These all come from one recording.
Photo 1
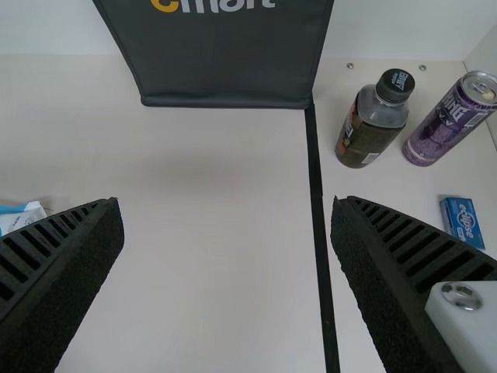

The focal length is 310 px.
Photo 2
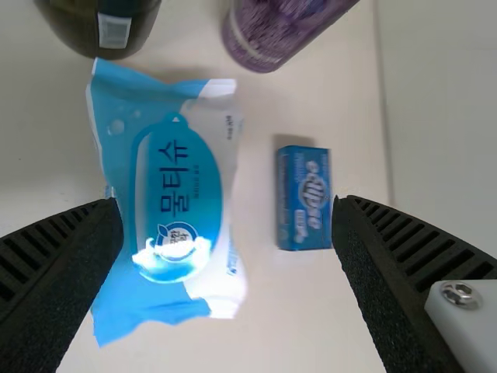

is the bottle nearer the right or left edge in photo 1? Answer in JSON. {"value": "right"}
